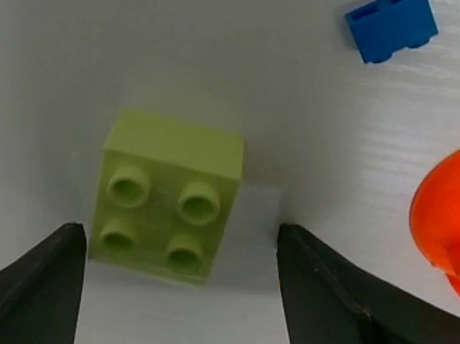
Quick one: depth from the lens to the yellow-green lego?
12.3cm
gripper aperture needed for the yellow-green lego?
3.0cm
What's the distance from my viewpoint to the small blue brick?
11.0cm
